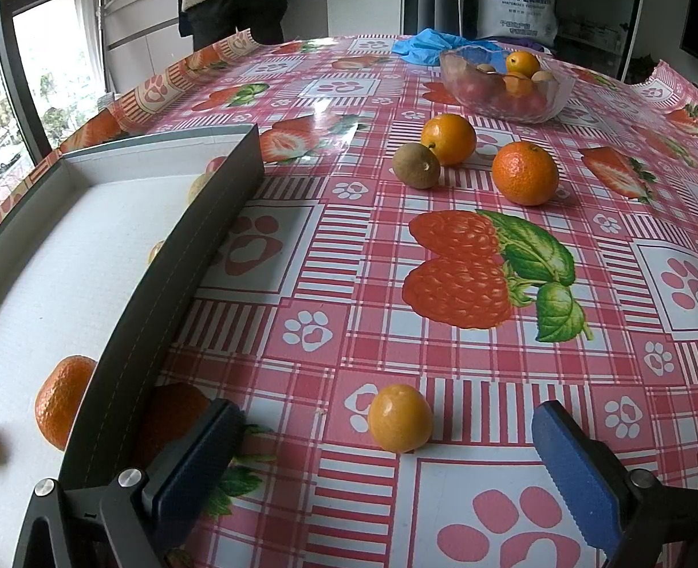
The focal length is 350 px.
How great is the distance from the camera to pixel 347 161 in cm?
21.7

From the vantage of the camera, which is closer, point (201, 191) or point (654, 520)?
point (654, 520)

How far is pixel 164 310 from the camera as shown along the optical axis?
12.9 centimetres

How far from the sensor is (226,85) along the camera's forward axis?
383 mm

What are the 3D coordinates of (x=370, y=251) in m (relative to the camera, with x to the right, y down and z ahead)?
(0.010, -0.015, 0.161)

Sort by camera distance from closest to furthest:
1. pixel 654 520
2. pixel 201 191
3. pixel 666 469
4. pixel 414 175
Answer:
pixel 654 520 < pixel 666 469 < pixel 201 191 < pixel 414 175

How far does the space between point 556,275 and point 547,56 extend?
1.310 meters

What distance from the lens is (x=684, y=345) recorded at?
11.0cm

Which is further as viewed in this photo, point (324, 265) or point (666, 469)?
point (324, 265)

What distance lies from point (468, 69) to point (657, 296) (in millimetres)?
212

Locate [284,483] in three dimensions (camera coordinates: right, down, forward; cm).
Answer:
(-2.2, 6.3, 9.8)

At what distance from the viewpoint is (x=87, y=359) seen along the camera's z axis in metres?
0.101

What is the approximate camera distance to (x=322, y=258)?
161 millimetres

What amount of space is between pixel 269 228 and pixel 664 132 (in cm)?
48.9

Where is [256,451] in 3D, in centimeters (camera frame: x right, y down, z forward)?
(-3.2, 5.5, 10.6)

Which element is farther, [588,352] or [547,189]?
[547,189]

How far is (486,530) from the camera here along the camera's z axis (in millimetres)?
82

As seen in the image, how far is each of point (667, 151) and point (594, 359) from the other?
0.338 metres

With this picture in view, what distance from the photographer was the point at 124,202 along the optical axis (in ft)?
0.693

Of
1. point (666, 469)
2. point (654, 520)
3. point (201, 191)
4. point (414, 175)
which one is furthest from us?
point (414, 175)

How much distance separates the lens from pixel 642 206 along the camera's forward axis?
17.8 cm

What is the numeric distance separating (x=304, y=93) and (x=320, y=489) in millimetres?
344

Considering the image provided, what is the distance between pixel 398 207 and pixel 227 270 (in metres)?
0.093
